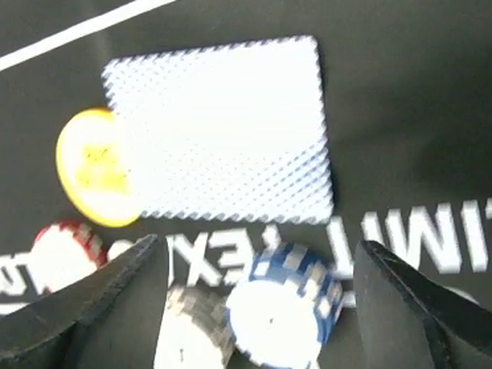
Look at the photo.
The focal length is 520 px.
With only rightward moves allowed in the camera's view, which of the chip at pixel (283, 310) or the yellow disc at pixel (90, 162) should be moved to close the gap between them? the yellow disc
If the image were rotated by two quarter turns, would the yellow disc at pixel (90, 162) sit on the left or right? right
